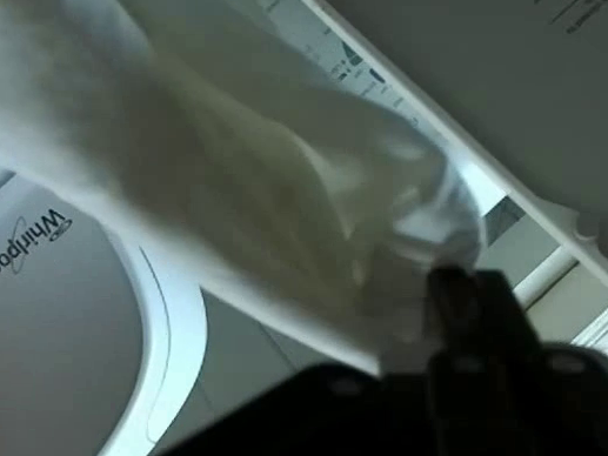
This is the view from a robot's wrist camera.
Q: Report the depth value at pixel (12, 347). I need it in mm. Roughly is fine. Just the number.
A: 547
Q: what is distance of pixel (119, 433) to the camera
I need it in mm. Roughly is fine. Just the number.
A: 538
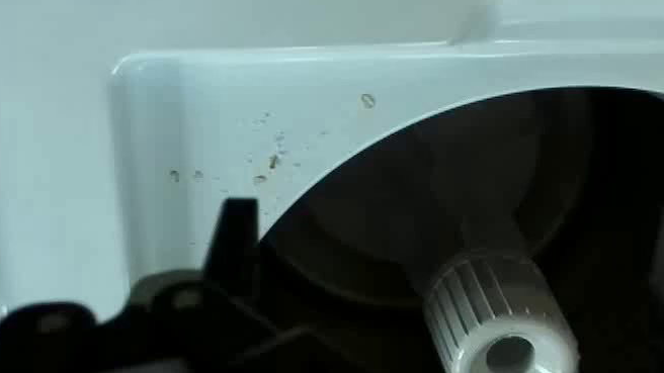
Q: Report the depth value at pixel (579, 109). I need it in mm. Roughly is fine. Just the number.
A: 981
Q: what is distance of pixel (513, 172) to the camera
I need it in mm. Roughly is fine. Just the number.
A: 1004
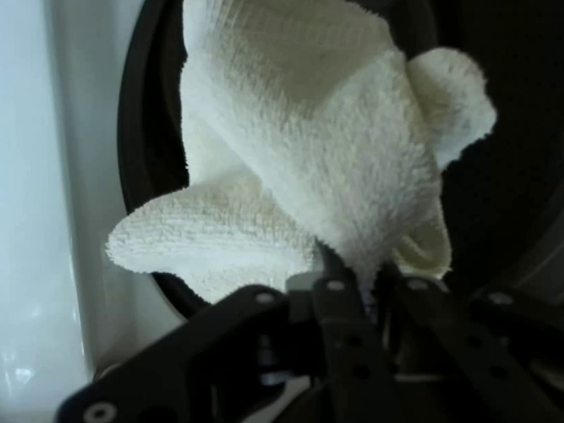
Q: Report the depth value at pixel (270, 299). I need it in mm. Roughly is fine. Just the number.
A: 119
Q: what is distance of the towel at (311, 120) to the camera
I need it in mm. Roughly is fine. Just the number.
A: 147
